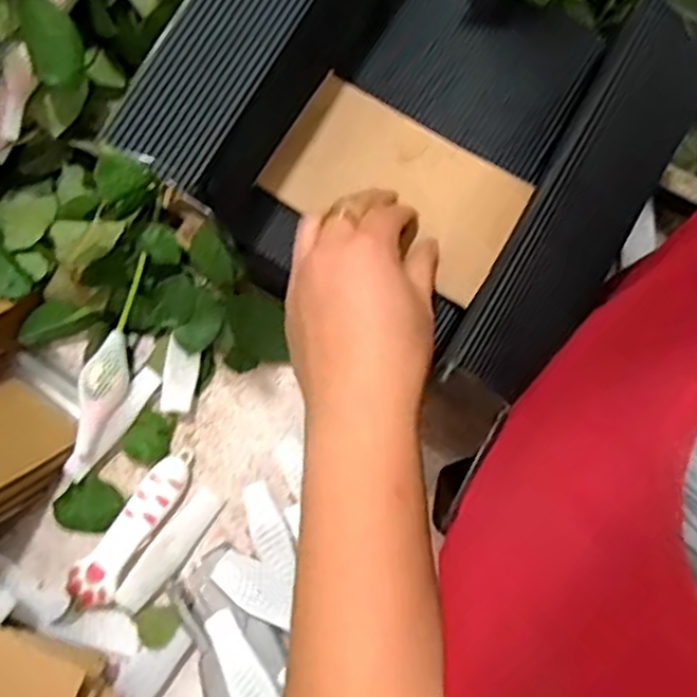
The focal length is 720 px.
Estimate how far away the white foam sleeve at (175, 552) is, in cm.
47.6
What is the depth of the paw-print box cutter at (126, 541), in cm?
49.1
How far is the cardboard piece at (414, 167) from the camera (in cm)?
40.6
